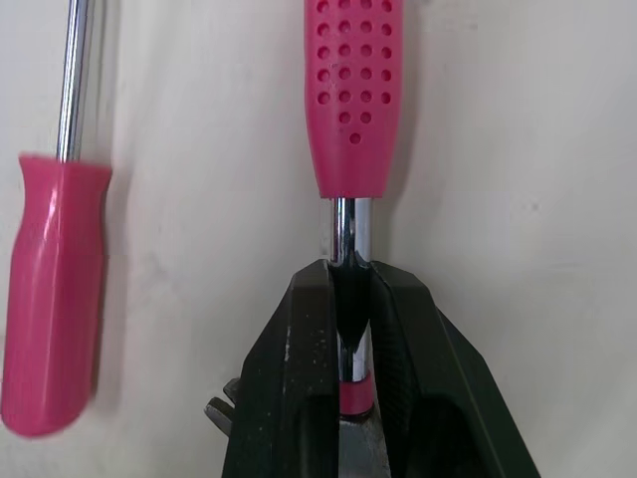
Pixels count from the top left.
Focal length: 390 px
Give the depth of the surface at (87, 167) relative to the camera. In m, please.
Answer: Roughly 0.107 m from the viewpoint.
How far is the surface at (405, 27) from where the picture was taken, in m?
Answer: It's roughly 0.088 m from the lens.
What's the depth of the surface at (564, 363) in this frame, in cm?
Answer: Its depth is about 9.8 cm.
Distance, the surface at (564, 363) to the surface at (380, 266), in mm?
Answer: 54 mm or so.
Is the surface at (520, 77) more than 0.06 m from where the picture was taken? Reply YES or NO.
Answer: YES.
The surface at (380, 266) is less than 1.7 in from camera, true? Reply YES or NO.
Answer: NO.
